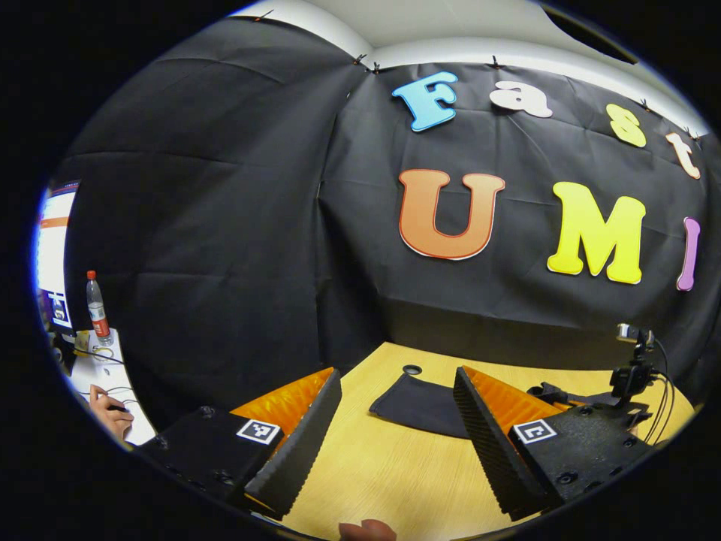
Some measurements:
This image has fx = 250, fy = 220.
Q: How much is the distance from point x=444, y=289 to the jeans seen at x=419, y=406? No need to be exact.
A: ~0.36 meters.
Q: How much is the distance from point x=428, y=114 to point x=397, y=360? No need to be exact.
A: ~0.90 meters.
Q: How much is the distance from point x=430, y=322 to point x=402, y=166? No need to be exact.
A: ~0.56 meters.
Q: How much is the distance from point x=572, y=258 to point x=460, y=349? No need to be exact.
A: ~0.44 meters.
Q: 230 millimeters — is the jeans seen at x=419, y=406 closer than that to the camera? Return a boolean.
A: False
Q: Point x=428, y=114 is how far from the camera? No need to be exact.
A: ~0.64 meters.
